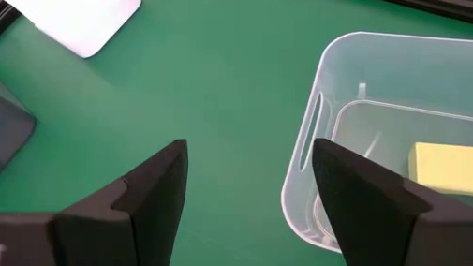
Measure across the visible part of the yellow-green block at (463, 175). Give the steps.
Physical size ≈ 3.0 cm
Opposite edges: (462, 194), (466, 146)
Size in the image = √((466 - 462)² + (194 - 146)²) = 48 px
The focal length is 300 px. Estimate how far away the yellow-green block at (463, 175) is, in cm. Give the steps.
Distance from the camera = focal length · physical size / size in the image = 300 · 3.0 / 48 = 18.8 cm
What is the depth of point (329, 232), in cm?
22.2
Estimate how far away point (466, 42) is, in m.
0.181
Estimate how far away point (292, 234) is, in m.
0.229
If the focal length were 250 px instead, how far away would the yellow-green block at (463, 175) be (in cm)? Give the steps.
Distance from the camera = focal length · physical size / size in the image = 250 · 3.0 / 48 = 15.6 cm
